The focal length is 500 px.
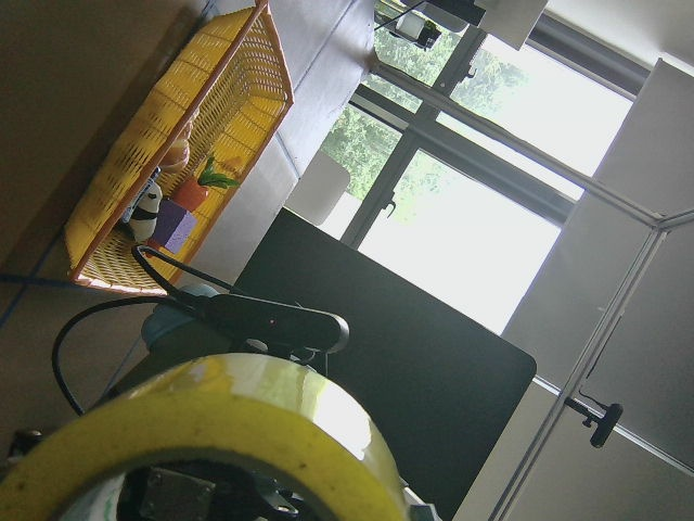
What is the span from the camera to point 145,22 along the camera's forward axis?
1.758ft

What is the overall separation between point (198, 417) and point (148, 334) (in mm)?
304

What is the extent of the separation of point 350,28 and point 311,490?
1.15m

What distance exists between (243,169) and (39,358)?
41.3 cm

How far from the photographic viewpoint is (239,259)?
1.32m

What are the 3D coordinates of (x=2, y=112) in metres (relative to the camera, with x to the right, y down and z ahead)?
(-0.300, -0.131, 0.436)

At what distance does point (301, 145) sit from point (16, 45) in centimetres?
88.6

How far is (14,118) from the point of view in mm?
452

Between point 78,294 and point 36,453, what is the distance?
0.67m

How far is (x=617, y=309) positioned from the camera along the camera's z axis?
1311 millimetres

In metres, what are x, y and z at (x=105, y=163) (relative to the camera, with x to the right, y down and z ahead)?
(-0.281, -0.116, 0.585)

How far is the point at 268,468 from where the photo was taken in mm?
153

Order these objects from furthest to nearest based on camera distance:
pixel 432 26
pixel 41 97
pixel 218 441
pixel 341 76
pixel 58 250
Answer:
pixel 432 26 → pixel 341 76 → pixel 58 250 → pixel 41 97 → pixel 218 441

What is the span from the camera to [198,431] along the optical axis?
150mm

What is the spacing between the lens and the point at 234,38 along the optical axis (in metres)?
0.59

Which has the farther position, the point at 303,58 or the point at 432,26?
the point at 432,26

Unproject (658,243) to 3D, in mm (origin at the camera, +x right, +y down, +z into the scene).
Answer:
(819, -52, 1325)

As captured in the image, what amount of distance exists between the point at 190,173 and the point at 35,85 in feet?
1.09

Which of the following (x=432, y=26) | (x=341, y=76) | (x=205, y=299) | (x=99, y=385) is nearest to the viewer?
(x=205, y=299)

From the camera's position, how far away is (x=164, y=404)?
115mm

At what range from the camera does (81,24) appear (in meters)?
0.46

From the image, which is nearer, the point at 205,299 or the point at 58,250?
the point at 205,299

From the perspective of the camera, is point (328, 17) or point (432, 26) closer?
point (328, 17)
